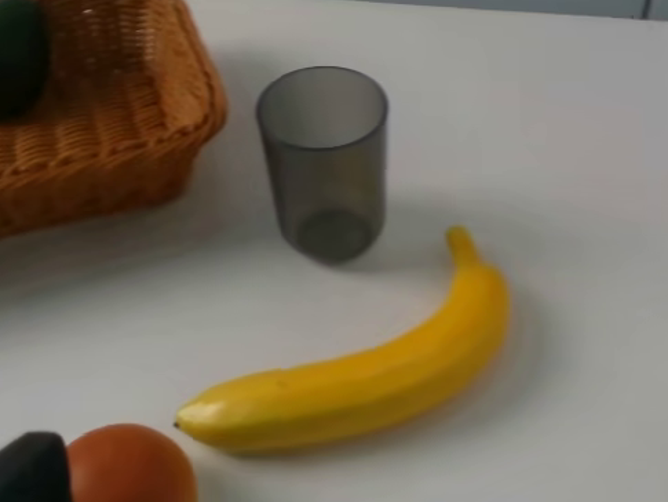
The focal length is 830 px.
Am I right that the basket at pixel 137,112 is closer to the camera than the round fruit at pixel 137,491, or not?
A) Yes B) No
B)
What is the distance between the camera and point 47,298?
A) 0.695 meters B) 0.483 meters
B)
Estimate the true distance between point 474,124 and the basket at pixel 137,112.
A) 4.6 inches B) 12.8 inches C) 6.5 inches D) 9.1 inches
D)
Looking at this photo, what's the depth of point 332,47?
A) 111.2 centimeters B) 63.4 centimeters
B)
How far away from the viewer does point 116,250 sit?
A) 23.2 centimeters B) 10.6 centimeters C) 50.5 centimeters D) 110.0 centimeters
C)
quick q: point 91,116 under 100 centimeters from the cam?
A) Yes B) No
A)
